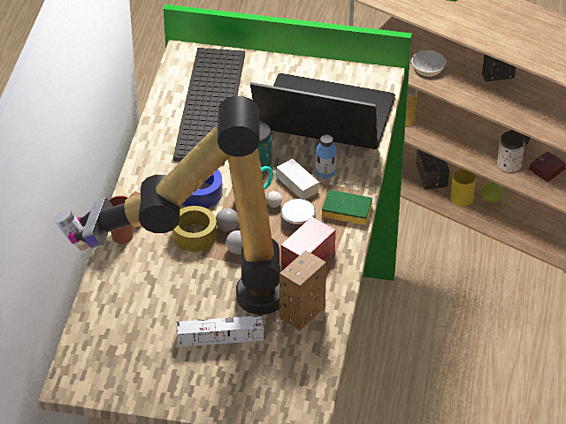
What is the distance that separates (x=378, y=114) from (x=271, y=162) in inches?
12.94

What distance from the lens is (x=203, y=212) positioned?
4.17 meters

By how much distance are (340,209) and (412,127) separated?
3.897 ft

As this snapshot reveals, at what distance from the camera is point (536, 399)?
16.038 feet

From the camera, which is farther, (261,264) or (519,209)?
(519,209)

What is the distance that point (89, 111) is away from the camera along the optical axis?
4.39 metres

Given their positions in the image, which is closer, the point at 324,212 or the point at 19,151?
the point at 19,151

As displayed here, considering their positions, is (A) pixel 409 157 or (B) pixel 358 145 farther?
(A) pixel 409 157

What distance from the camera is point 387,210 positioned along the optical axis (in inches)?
197.01

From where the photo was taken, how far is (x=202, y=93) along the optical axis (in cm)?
452.0

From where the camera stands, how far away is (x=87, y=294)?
13.269ft

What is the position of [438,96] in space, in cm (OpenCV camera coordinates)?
(45.5, -33.8, 508.8)

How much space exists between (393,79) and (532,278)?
95.3 centimetres

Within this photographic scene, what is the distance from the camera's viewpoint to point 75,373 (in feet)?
12.72

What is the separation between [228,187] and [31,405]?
716 mm

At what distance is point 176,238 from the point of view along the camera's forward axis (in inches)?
162.92

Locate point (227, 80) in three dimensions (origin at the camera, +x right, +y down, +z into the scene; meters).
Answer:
(-0.145, -0.345, 4.555)
